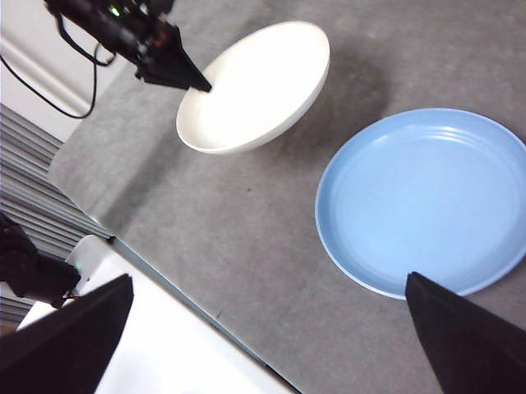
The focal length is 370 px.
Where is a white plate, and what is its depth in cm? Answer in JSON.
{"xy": [267, 78], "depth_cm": 44.6}
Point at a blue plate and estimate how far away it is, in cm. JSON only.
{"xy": [422, 193], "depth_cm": 36.7}
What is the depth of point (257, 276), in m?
0.419
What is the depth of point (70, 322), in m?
0.090
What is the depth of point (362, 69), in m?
0.479
